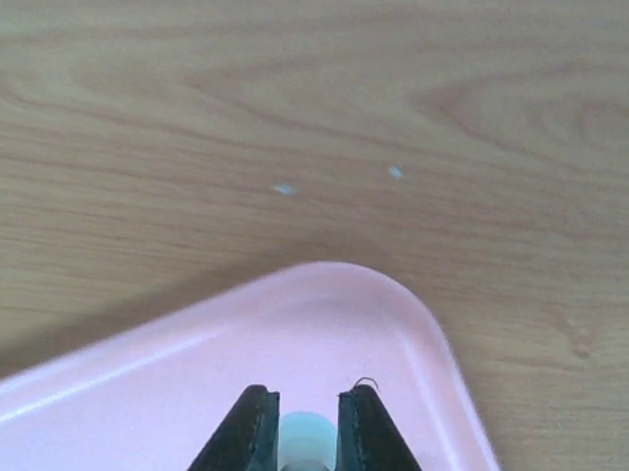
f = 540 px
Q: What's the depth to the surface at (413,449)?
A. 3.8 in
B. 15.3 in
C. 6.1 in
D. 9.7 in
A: C.
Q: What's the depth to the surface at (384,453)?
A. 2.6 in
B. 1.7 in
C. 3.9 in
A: A.
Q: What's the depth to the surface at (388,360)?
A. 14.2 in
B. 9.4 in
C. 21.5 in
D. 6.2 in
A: D.
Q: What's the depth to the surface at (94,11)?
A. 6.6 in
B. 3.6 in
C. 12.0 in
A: A.
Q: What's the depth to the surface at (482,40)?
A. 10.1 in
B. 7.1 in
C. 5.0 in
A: B.
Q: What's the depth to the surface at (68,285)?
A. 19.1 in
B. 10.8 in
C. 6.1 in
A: C.
